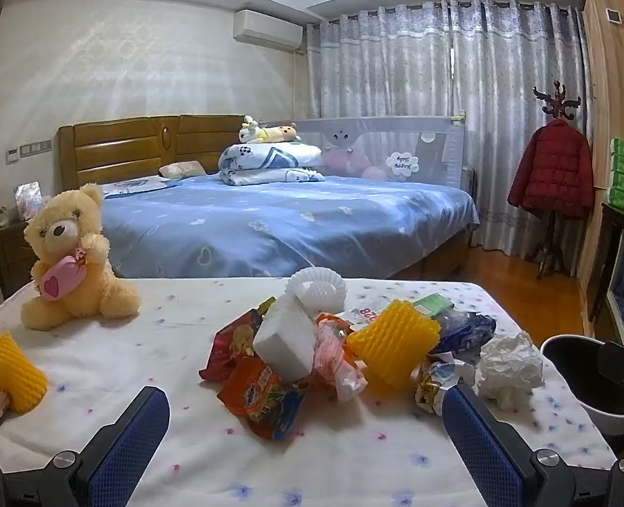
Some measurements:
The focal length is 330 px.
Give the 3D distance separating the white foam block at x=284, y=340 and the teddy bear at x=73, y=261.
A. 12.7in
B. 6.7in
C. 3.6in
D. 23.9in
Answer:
A
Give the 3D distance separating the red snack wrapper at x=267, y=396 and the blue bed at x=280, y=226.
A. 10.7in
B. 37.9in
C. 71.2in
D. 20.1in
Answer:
D
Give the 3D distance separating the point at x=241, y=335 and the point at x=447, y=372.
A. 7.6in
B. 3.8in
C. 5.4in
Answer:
A
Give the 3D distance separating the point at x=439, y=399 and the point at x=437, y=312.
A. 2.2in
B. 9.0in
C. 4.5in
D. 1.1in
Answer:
C
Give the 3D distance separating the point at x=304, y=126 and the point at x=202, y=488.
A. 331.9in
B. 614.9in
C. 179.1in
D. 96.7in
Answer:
D
